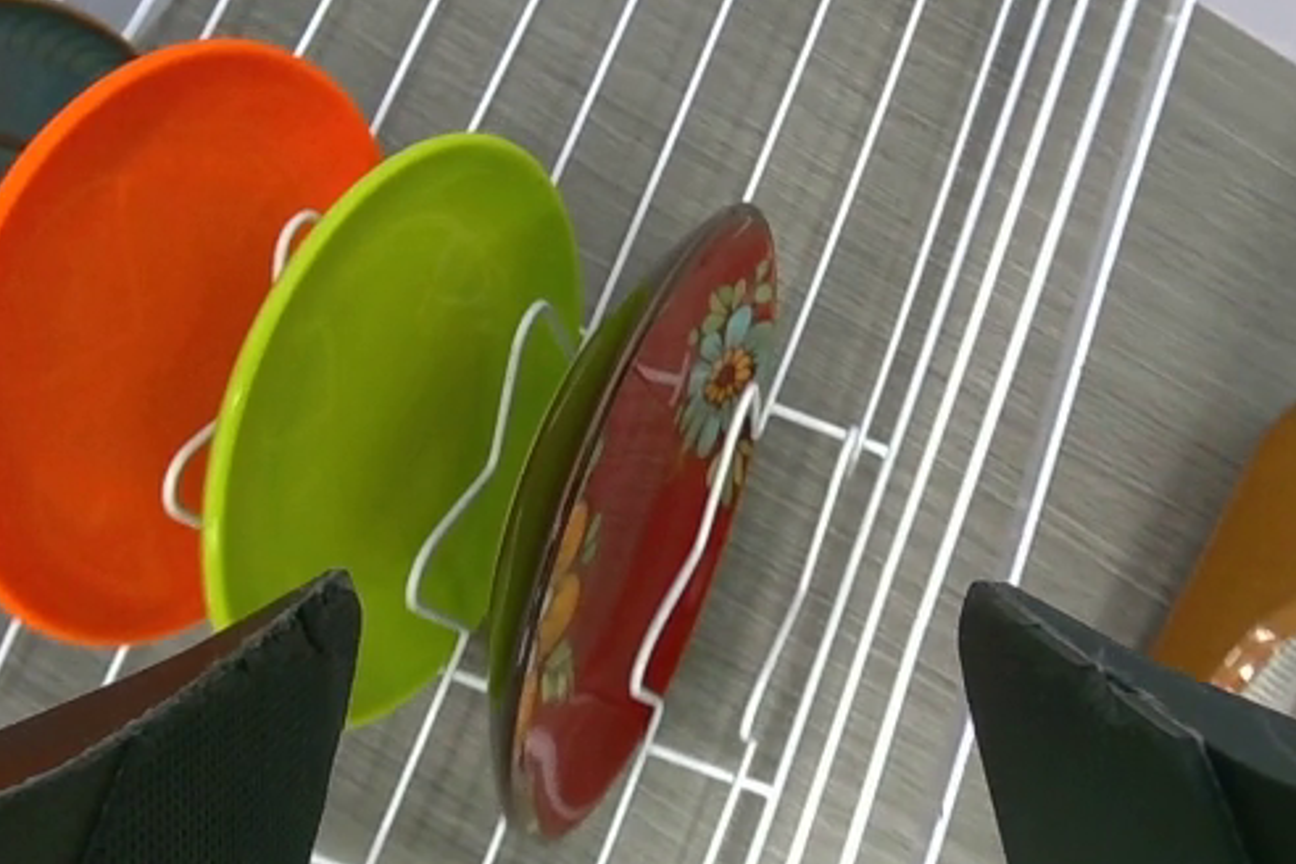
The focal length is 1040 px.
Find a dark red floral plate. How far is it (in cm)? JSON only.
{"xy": [646, 406], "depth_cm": 22.6}
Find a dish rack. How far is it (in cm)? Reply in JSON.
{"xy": [915, 51], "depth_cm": 37.2}
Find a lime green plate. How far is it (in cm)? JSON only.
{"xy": [359, 404], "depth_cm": 23.0}
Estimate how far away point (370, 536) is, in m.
0.242
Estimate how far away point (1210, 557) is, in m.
0.345
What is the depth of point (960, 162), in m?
0.365
